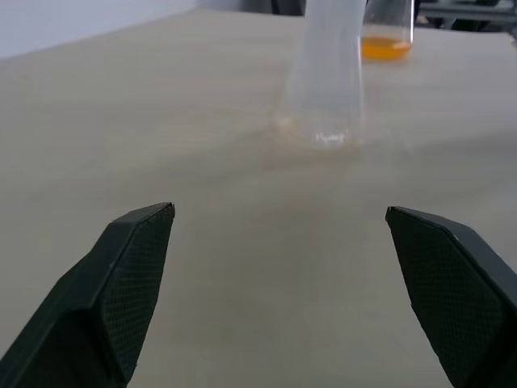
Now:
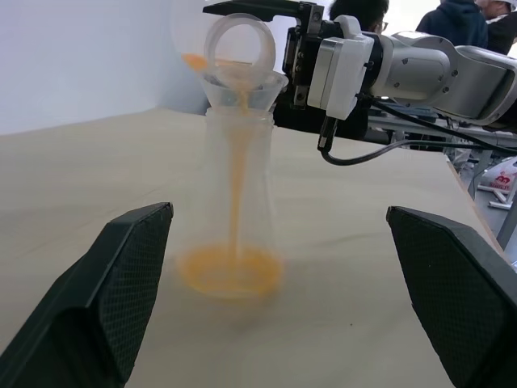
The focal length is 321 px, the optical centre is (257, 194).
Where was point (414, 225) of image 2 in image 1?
on the gripper
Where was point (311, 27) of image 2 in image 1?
out of view
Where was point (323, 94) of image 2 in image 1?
out of view
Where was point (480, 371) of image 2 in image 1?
on the gripper
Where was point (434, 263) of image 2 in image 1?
on the gripper
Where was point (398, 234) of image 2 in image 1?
on the gripper
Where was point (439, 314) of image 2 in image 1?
on the gripper
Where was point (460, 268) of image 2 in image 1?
on the gripper
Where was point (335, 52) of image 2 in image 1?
out of view
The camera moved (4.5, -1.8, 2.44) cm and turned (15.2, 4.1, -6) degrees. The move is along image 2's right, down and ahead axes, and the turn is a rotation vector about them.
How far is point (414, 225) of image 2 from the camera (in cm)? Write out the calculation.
Same point in image 1: it moves with the camera, so can't triangulate
Depth by eye ≈ 8.7 cm
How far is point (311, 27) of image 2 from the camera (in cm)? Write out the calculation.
Same point in image 1: out of view, so can't triangulate
Depth by eye ≈ 21.7 cm
